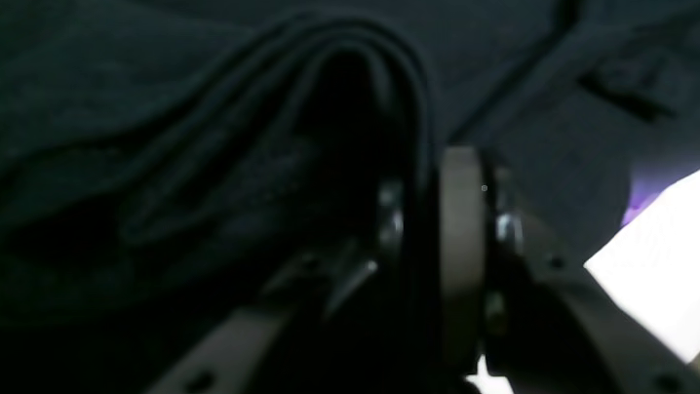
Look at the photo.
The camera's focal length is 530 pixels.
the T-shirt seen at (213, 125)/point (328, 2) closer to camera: the T-shirt seen at (213, 125)
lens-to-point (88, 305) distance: 13.2 centimetres
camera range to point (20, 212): 12.8 centimetres
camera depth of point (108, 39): 13.8 centimetres
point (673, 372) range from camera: 5.8 centimetres
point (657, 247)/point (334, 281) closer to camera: point (334, 281)
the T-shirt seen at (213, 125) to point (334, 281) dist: 5.9 centimetres
